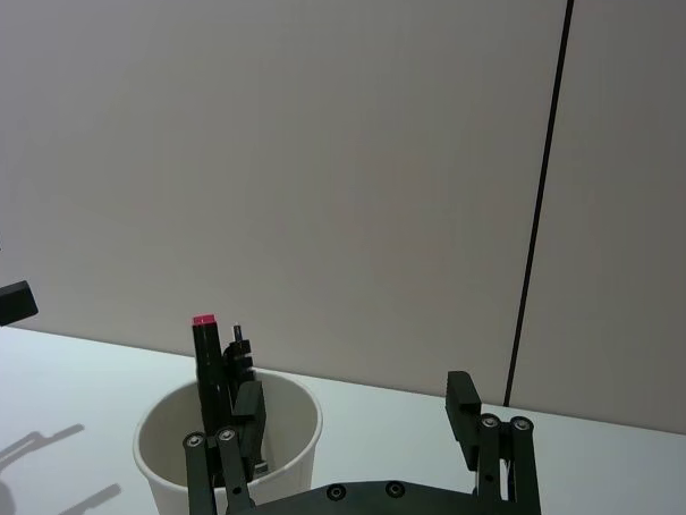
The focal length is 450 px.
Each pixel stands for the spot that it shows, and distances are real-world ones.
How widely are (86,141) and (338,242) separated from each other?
10.24 inches

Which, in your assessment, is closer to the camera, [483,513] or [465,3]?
[483,513]

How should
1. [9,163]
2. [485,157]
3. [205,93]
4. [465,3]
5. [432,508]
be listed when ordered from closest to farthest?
[432,508] → [465,3] → [485,157] → [205,93] → [9,163]

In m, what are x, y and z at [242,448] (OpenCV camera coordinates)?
(-0.031, 0.059, 0.137)

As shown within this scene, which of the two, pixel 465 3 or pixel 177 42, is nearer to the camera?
pixel 465 3

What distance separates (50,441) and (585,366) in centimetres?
44.8

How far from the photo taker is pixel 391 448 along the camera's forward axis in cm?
35.7

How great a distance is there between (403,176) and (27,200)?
1.284 feet

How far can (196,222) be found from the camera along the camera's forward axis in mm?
425

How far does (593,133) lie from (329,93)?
0.194m

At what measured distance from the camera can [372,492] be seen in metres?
0.104

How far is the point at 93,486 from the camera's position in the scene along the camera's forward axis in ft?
1.059

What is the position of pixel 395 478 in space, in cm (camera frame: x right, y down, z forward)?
(3.9, 16.7, 33.5)

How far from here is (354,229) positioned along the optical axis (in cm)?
38.6

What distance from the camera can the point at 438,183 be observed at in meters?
0.353

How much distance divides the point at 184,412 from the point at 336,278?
0.195 meters

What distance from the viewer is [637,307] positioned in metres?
0.344

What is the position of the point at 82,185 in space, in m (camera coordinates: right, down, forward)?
(-0.259, -0.072, 0.442)

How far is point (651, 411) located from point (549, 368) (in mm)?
89

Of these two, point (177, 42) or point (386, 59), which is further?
point (177, 42)

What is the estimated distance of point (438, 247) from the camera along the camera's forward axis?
1.221 feet

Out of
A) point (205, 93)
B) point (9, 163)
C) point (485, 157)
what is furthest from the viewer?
point (9, 163)

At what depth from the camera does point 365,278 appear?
1.313 ft
